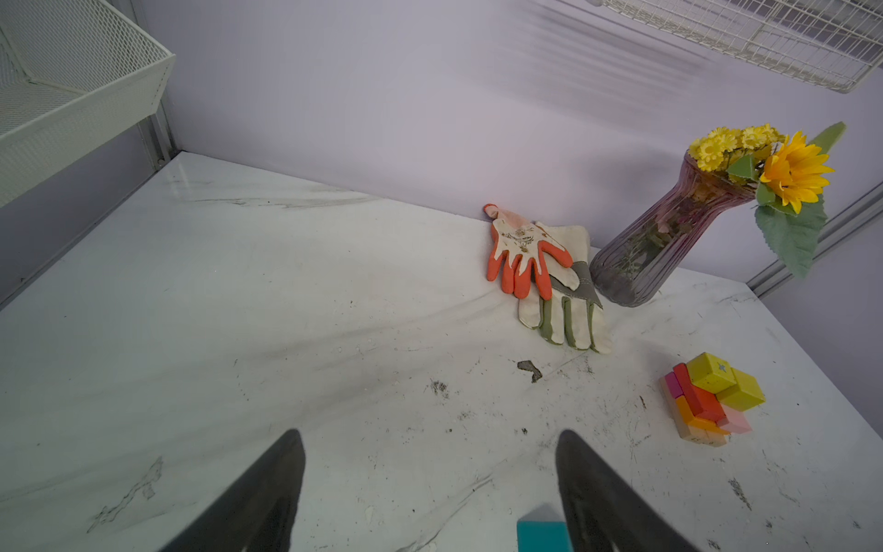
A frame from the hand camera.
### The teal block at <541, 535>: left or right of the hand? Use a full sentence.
The side of the gripper that the teal block at <541, 535> is on is the right.

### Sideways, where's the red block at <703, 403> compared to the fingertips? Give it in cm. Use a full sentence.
To be in line with the red block at <703, 403>, the fingertips should slide 31.8 cm right.

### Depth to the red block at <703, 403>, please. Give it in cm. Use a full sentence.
Looking through the camera, the red block at <703, 403> is about 36.2 cm away.

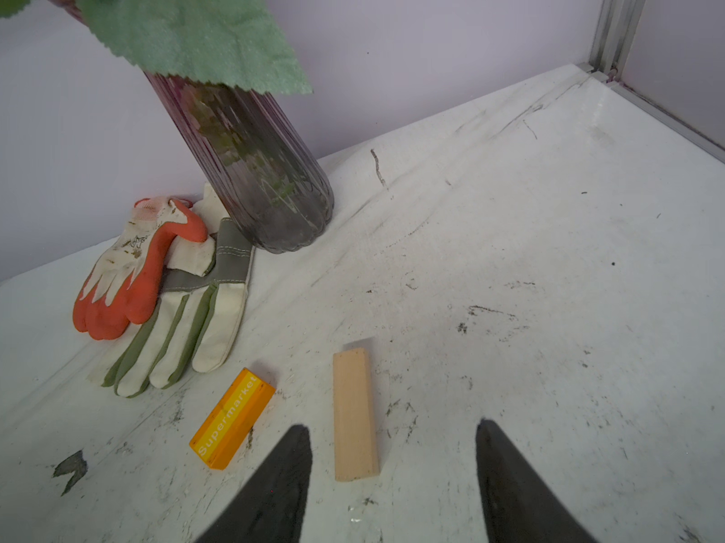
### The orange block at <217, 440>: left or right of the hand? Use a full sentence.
The side of the gripper that the orange block at <217, 440> is on is the left.

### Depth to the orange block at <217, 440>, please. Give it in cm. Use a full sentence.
Looking through the camera, the orange block at <217, 440> is about 21.3 cm away.

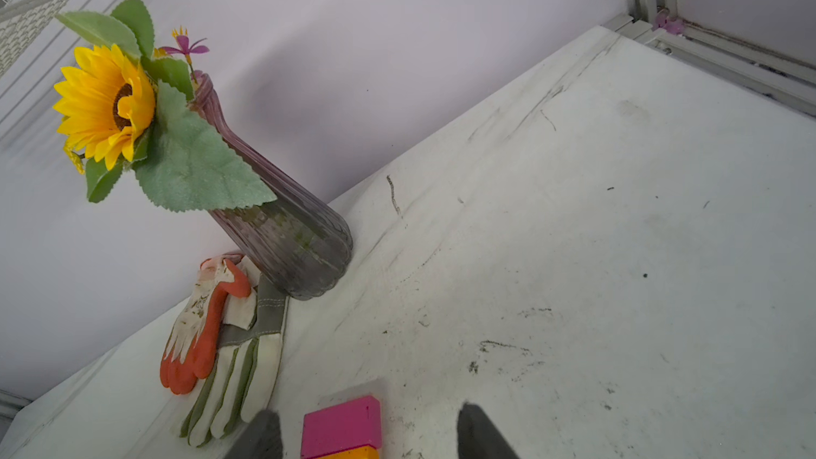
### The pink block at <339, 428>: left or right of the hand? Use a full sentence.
The side of the gripper that the pink block at <339, 428> is on is the left.

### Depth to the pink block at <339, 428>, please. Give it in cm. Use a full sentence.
Looking through the camera, the pink block at <339, 428> is about 25.9 cm away.

